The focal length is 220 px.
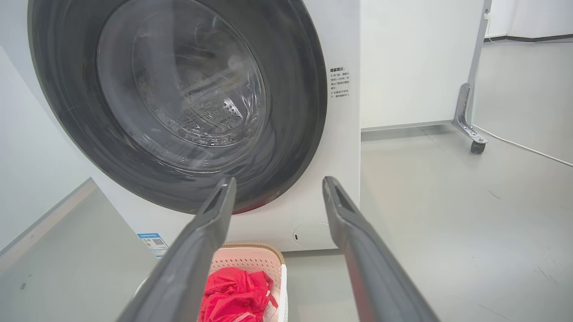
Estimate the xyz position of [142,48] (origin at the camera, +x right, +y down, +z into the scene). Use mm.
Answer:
(-249, -223, 373)

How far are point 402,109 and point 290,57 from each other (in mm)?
872

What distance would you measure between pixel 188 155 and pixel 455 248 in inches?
27.91

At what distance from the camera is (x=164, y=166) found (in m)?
0.47

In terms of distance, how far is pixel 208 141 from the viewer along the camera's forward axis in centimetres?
46.8

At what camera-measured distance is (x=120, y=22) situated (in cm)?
33.0

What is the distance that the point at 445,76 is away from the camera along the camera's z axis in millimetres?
926

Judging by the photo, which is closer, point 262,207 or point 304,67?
point 304,67

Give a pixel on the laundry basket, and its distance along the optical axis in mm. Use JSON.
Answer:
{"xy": [257, 259], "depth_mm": 504}

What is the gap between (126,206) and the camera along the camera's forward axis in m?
0.54

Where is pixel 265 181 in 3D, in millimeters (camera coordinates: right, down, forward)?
(-43, 8, 447)

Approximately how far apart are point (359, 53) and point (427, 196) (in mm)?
619

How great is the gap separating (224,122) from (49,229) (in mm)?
1140

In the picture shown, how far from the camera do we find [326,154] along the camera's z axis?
439 mm

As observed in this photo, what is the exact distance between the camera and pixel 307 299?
0.53m

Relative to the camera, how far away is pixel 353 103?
15.13 inches

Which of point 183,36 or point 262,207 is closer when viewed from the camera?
point 183,36
